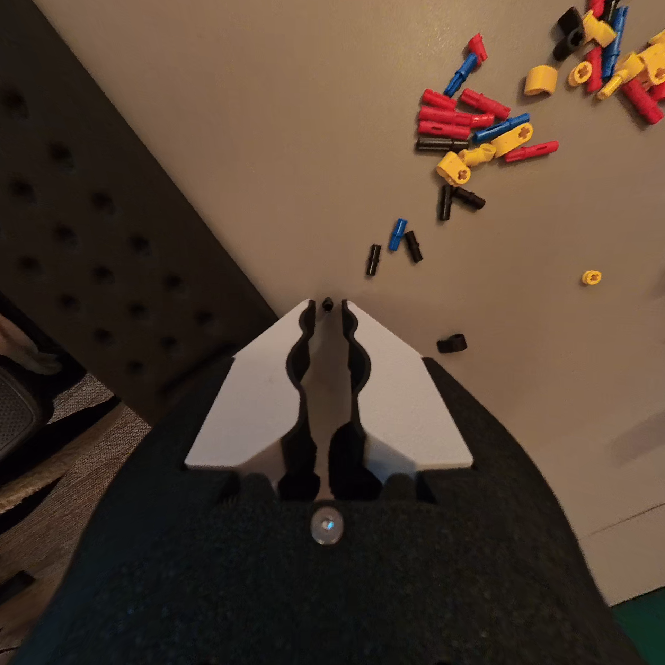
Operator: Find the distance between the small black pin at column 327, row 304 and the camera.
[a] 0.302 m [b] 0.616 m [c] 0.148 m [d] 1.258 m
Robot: c
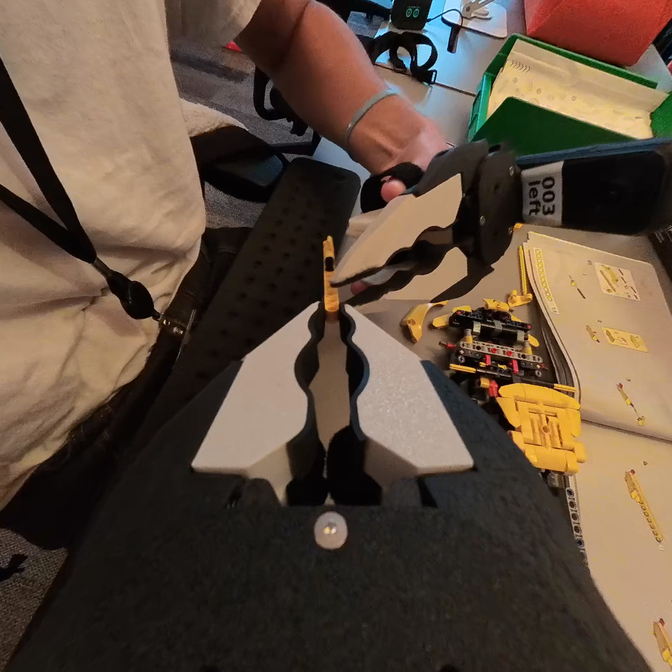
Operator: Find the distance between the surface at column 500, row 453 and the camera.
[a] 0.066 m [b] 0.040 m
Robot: a
